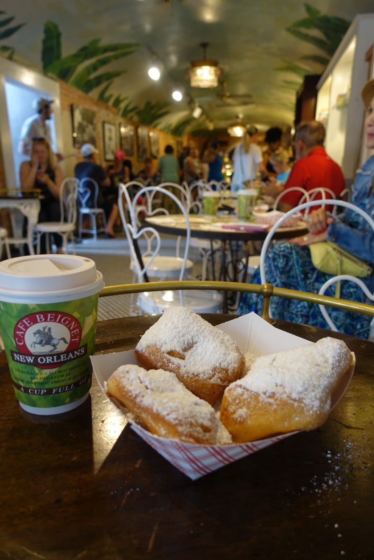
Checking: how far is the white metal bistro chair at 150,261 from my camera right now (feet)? 7 ft
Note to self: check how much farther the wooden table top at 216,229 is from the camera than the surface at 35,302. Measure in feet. 4 ft
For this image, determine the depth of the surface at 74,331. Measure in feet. 3 ft
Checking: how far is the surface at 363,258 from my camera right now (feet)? 6 ft
